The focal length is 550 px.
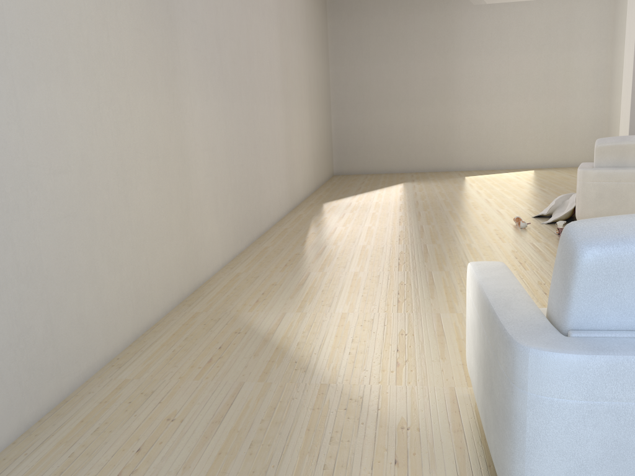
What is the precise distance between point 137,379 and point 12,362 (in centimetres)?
59

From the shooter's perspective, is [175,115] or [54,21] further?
[175,115]

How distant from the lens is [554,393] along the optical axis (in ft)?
4.11

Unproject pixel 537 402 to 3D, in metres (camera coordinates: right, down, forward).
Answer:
(0.51, 0.38, 1.27)

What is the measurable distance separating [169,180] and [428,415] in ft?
7.12

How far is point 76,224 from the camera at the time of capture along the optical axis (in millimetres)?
2449

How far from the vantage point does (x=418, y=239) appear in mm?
5090

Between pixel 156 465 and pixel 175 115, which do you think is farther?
pixel 175 115

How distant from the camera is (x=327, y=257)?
458 centimetres

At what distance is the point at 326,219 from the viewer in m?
6.37

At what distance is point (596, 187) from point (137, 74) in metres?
3.98

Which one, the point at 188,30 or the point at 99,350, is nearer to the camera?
the point at 99,350

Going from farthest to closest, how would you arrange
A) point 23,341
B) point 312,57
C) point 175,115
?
1. point 312,57
2. point 175,115
3. point 23,341

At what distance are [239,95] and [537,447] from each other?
4226 mm

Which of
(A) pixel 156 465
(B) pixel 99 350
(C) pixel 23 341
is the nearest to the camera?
(A) pixel 156 465

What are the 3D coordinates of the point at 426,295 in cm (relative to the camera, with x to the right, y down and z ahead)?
(69, 37, 347)

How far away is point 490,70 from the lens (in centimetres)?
1078

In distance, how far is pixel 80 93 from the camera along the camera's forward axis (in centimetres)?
249

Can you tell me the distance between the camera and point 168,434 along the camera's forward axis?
203 centimetres

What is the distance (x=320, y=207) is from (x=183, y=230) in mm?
3764

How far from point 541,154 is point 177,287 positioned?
30.8 ft

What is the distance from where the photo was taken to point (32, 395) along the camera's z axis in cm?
214

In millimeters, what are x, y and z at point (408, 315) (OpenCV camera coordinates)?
(521, 443, 3133)
